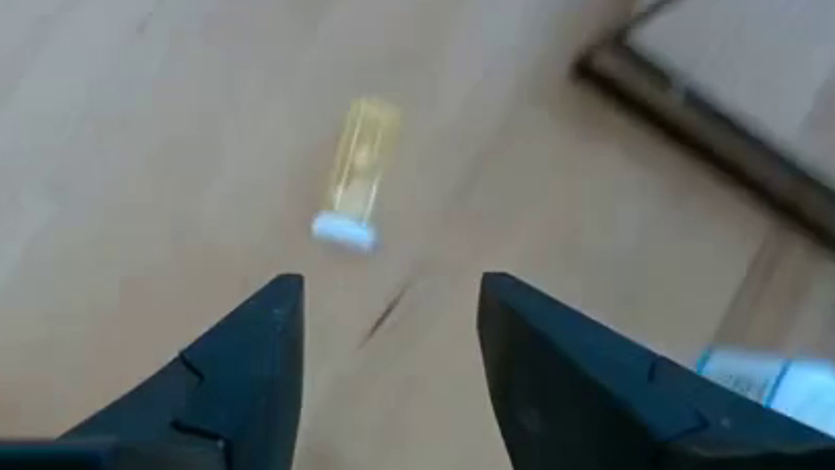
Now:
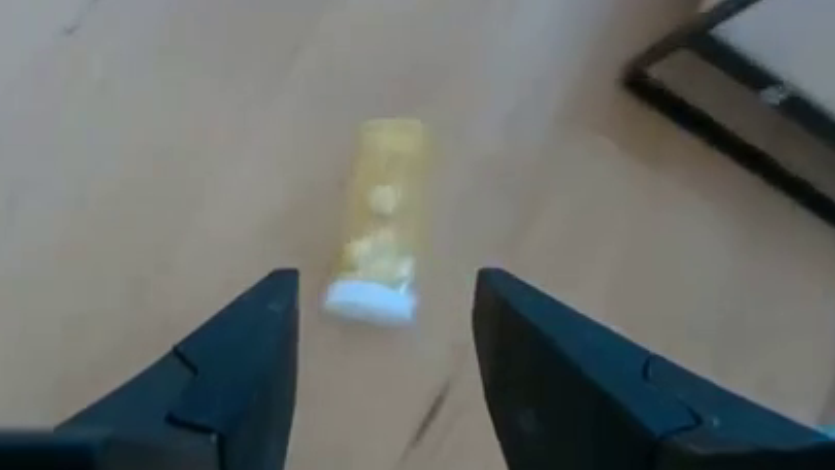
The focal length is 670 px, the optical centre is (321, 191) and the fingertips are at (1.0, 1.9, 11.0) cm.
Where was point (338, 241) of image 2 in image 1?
[323, 188]
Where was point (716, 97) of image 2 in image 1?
[645, 85]
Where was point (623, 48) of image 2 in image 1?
[578, 35]
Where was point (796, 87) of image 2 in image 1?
[695, 85]
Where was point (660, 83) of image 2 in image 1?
[602, 70]
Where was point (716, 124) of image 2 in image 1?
[649, 105]
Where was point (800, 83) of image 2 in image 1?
[701, 80]
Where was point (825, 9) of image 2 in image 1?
[738, 17]
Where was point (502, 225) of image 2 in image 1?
[453, 182]
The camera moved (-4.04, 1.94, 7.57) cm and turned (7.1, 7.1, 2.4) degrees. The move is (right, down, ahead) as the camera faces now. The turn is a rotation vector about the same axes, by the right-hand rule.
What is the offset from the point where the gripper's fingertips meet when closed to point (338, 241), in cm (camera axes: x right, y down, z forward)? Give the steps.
In image 1: (323, 188)
Lens distortion: small
Without the rotation = (323, 188) rotated by (-7.1, -7.1, -2.4) degrees = (241, 273)
Parallax in x = 241 - 338 = -97 px
Pixels from centre = 241 - 321 = -80 px
Depth = (focal length * move right - pixels from centre * move ahead) / parallax = (670 * (-4.04) - (-80) * 7.57) / (-97) = (-2706.8 - (-605.6)) / (-97) = -2101.2 / (-97) = 21.7 cm
Right of the camera = (x - centre x) * depth / focal length = (338 - 321) * 21.7 / 670 = 0.6 cm
Down from the camera = (y - centre y) * depth / focal length = (241 - 191) * 21.7 / 670 = 1.6 cm
From the fingertips = (right, down, depth) - fingertips = (0.6, 1.6, 21.7) - (1.0, 1.9, 11.0) = (-0.4, -0.3, 10.7) cm
If I closed now, would that point be between the fingertips? no
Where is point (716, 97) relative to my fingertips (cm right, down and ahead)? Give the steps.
In image 1: (645, 85)
Lens distortion: small
Without the rotation = (645, 85) rotated by (-7.1, -7.1, -2.4) degrees = (542, 161)
Parallax in x = 542 - 716 = -174 px
Pixels from centre = 542 - 321 = 221 px
Depth = (focal length * move right - pixels from centre * move ahead) / parallax = (670 * (-4.04) - 221 * 7.57) / (-174) = (-2706.8 - 1672.97) / (-174) = -4379.77 / (-174) = 25.2 cm
Right of the camera ~ 15.0 cm
Down from the camera ~ -3.6 cm
From the fingertips = (right, down, depth) - fingertips = (15.0, -3.6, 25.2) - (1.0, 1.9, 11.0) = (14.0, -5.5, 14.2) cm
If I closed now, would that point be between the fingertips? no
